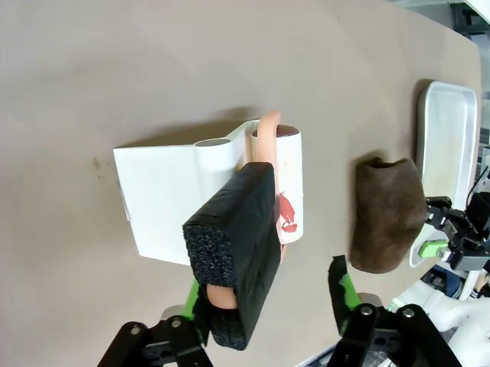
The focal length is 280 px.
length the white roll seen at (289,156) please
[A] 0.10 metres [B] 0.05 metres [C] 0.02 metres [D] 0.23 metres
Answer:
A
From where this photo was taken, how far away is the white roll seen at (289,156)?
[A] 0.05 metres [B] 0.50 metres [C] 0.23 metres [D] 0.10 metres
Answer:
C
